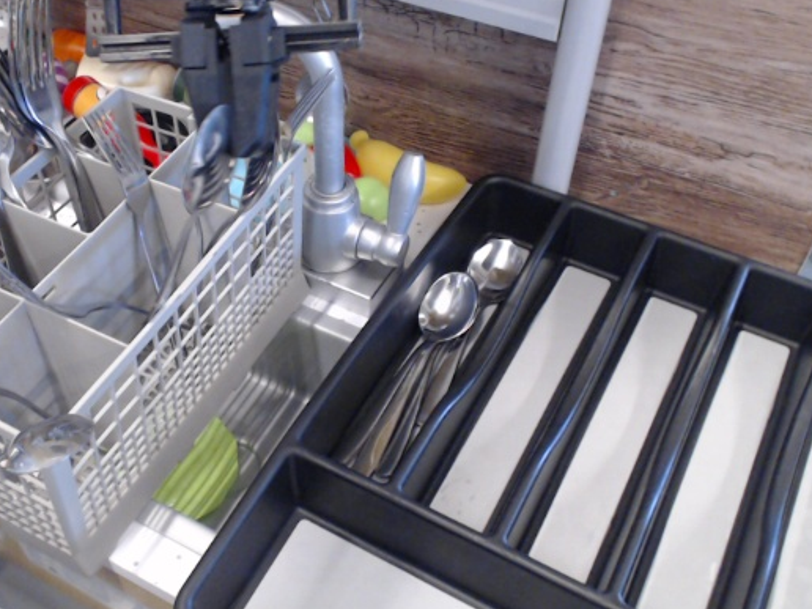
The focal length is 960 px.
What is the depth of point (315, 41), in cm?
36.0
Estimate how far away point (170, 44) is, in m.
0.366
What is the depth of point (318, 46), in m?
0.360
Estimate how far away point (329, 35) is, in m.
0.359
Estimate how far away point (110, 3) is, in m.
0.367
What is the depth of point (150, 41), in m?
0.366
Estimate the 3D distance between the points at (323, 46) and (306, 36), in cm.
0.7
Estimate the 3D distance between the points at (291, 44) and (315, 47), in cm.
0.9
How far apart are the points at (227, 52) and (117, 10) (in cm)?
4.6
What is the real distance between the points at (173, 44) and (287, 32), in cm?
4.4
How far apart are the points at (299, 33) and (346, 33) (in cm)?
1.8
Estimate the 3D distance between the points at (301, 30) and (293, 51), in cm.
0.8
